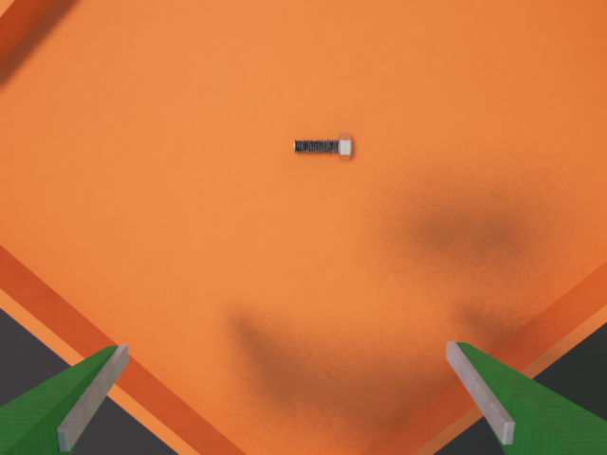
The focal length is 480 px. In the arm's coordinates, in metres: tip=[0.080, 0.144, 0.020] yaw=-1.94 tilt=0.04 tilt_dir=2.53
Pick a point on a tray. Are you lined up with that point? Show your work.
Tray: pixel (303, 245)
Spot straight below the gripper: (290, 262)
Error right in the image ~ 0.007 m
Error up in the image ~ 0.008 m
Image right, in the arm's axes = (cos(yaw), sin(yaw)) = (cos(-1.94), sin(-1.94)) = (-0.361, -0.933)
Image up, in the arm's axes = (-sin(yaw), cos(yaw)) = (0.933, -0.361)
Move = error right * image right + error up * image up = 0.007 * (-0.361, -0.933) + 0.008 * (0.933, -0.361) = (0.005, -0.009) m
New position = tip + move = (0.080, 0.144) + (0.005, -0.009) = (0.085, 0.135) m
Length of the move = sqrt(0.005**2 + (-0.009)**2) = 0.010 m
Lined up (within 0.02 m)? 0.010 < 0.02, so yes
